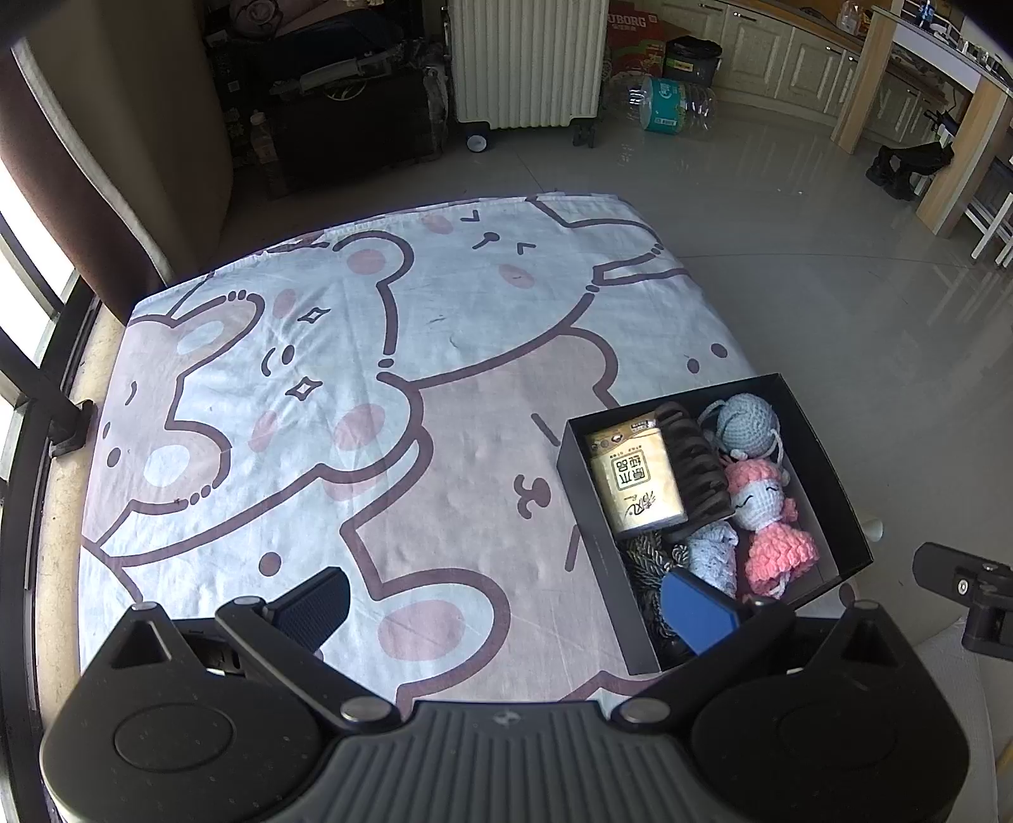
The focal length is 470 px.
Along the camera axes (x right, y up, z backward), how far is the pink crochet doll from the camera in each direction? Give signed values in metres. (0.198, -0.065, -0.290)
Suppose the camera sits at the origin with axes x right, y up, z backward. Where, in metres, is the tan packet? (0.084, -0.006, -0.304)
